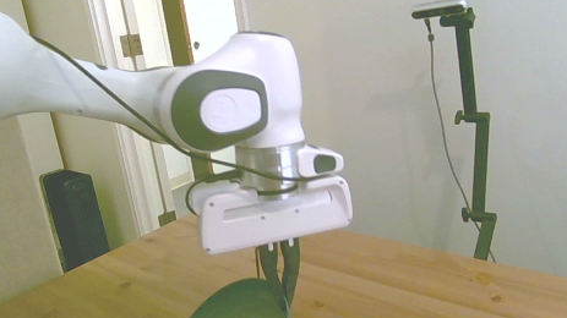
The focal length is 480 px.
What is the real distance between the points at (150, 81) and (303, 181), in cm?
22.1
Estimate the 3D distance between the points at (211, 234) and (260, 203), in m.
0.069
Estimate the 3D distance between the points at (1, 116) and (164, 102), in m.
0.150
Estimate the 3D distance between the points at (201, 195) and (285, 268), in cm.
14.8
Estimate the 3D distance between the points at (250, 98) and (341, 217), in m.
0.214
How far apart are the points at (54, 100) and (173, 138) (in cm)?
12.8
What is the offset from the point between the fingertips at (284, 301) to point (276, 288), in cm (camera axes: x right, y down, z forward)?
-1.1, -2.3, -1.9
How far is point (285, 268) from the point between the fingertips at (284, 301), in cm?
5.2
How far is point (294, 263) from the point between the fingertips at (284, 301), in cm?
5.8
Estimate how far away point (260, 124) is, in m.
0.519
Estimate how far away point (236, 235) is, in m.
0.580
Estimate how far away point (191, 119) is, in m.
0.484
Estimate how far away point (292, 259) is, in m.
0.617
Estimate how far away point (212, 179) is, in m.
0.573
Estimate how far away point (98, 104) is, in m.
0.542
